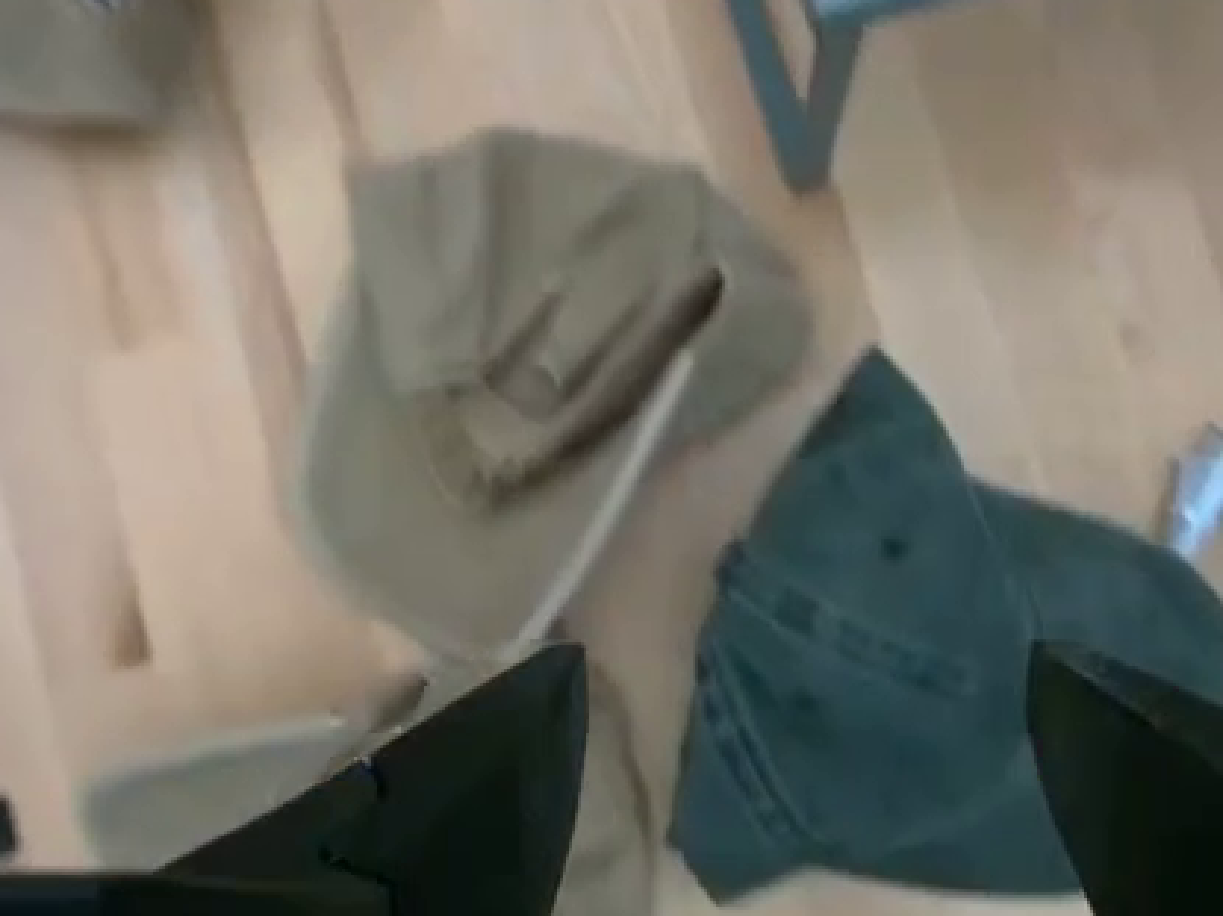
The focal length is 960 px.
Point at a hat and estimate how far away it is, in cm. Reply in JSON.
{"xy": [906, 572], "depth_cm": 31.5}
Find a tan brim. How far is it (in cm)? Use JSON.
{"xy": [455, 569], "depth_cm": 39.1}
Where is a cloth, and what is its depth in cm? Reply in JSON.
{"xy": [54, 51], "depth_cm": 39.2}
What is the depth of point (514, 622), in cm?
38.7
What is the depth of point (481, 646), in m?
0.386
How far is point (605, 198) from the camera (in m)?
0.396
